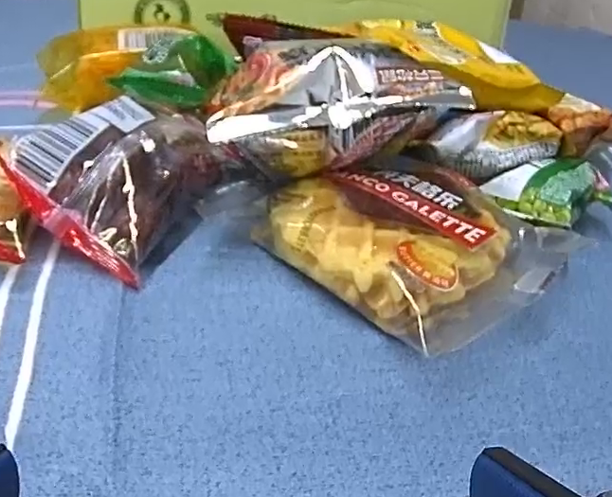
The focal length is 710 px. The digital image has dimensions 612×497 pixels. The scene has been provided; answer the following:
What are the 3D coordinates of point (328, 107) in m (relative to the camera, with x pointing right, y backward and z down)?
(0.009, -0.263, -0.053)

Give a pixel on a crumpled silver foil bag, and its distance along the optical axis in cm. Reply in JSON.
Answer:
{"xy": [331, 109], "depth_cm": 26.3}

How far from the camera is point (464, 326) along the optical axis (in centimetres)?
24.0

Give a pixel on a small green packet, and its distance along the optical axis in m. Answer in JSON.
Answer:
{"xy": [553, 190], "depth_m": 0.297}

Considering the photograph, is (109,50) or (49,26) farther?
(49,26)

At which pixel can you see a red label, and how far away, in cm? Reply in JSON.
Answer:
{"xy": [430, 267], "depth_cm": 23.6}

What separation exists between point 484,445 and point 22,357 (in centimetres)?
15.0

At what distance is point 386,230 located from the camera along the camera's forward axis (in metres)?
0.253

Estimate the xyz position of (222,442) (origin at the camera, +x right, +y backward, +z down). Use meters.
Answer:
(-0.024, -0.197, 0.056)

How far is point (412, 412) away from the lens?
0.216 metres

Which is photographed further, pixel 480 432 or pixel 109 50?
pixel 109 50

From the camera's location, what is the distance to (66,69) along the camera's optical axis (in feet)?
1.214

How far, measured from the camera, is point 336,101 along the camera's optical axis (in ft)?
0.868

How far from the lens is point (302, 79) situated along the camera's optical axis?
10.34 inches

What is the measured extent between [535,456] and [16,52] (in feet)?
1.447

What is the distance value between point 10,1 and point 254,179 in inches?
18.05

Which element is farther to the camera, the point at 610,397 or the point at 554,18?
the point at 554,18

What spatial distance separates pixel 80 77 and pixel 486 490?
32.6 centimetres

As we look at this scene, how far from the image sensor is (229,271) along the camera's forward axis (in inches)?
10.59

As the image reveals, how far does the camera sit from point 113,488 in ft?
0.583
